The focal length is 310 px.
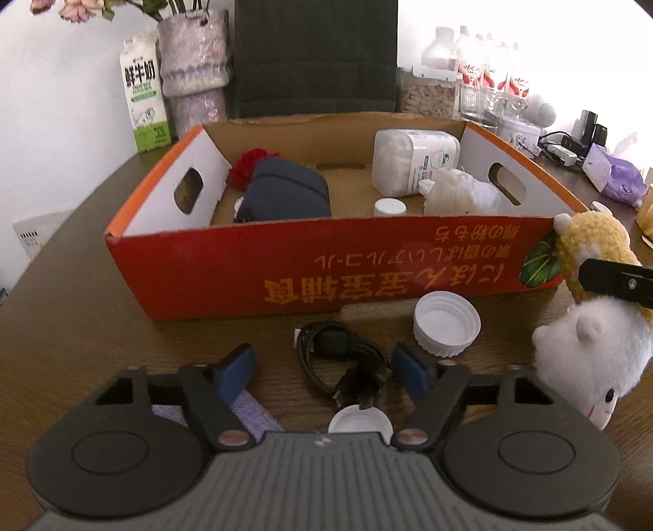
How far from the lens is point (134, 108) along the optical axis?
41.5cm

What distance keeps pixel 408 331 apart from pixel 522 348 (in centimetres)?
8.1

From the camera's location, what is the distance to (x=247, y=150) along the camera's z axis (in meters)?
0.325

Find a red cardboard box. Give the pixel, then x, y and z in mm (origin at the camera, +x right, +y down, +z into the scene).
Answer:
(286, 266), at (-20, -4, 157)

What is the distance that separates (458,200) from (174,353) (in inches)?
8.62

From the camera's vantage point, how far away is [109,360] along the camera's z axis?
0.160 meters

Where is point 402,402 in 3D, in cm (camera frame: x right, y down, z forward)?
(4.1, 6.7, 14.5)

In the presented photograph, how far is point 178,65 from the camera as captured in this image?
358mm

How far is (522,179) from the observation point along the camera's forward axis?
0.237 m

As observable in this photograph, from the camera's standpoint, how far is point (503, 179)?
0.265 metres

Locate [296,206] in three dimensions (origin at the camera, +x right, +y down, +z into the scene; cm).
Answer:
(-1.9, -4.7, 21.0)

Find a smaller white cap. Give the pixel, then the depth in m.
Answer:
(359, 421), 0.131 m

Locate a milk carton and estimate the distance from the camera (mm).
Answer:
(145, 94), 407 mm

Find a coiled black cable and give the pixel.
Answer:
(343, 360)

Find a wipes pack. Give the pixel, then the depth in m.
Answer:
(412, 161), 0.264 m

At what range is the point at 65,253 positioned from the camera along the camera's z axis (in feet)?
0.807

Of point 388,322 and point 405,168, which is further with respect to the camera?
point 405,168

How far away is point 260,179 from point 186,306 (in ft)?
0.371

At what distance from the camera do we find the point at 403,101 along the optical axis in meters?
0.432

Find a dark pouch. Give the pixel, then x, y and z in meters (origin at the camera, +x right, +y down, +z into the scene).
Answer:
[286, 196], at (-0.027, -0.055, 0.212)

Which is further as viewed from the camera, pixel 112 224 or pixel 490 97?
pixel 490 97

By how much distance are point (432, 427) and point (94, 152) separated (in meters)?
0.841

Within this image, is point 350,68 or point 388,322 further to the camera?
point 350,68
